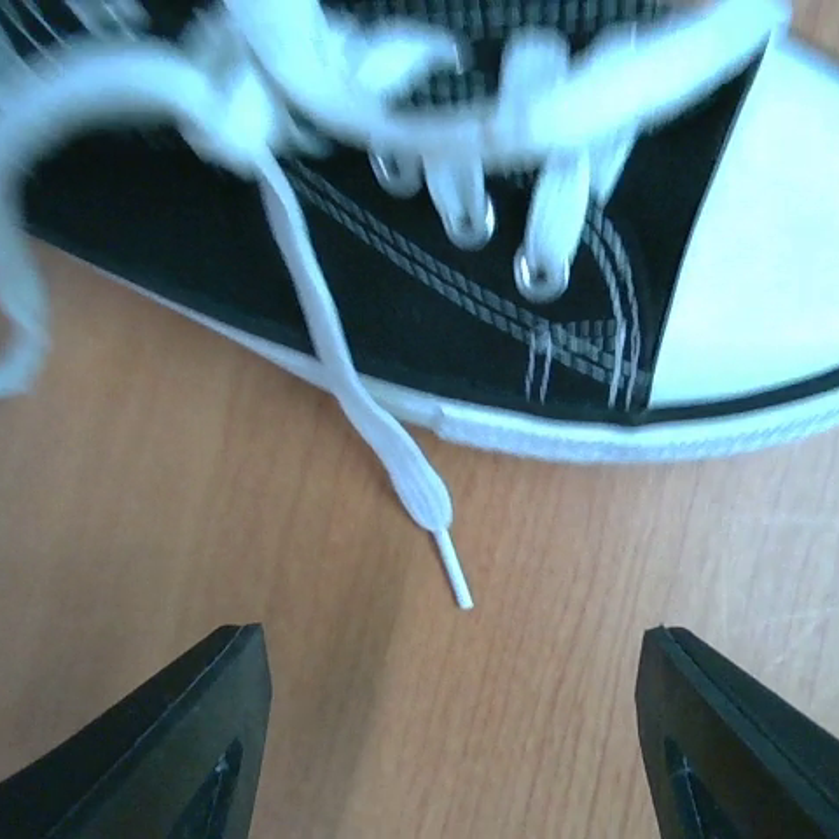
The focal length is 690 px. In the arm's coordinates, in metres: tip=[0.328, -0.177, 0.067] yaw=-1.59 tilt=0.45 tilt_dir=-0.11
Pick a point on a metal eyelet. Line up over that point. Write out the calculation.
Metal eyelet: pixel (539, 284)
Spot straight below the gripper: (443, 584)
Offset right in the picture ≈ 0.016 m
Offset up in the picture ≈ 0.058 m
Picture right, in the arm's axes = (cos(yaw), sin(yaw)) = (cos(-1.59), sin(-1.59)) = (-0.019, -1.000)
Picture up, in the arm's axes = (-sin(yaw), cos(yaw)) = (1.000, -0.019)
Move = offset right × picture right + offset up × picture up = 0.016 × (-0.019, -1.000) + 0.058 × (1.000, -0.019) = (0.058, -0.017) m
New position = tip + move = (0.328, -0.177) + (0.058, -0.017) = (0.386, -0.194) m
Distance to move = √(0.058² + (-0.017)²) = 0.060 m
Lined up before moving (within 0.02 m)? 0.060 ≥ 0.02, so no
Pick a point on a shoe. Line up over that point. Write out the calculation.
Shoe: pixel (589, 231)
Spot straight below the gripper: (443, 584)
Offset right in the picture ≈ 0.024 m
Offset up in the picture ≈ 0.067 m
Picture right, in the arm's axes = (cos(yaw), sin(yaw)) = (cos(-1.59), sin(-1.59)) = (-0.019, -1.000)
Picture up, in the arm's axes = (-sin(yaw), cos(yaw)) = (1.000, -0.019)
Move = offset right × picture right + offset up × picture up = 0.024 × (-0.019, -1.000) + 0.067 × (1.000, -0.019) = (0.067, -0.025) m
New position = tip + move = (0.328, -0.177) + (0.067, -0.025) = (0.395, -0.202) m
Distance to move = √(0.067² + (-0.025)²) = 0.072 m
Lined up before moving (within 0.02 m)? 0.072 ≥ 0.02, so no
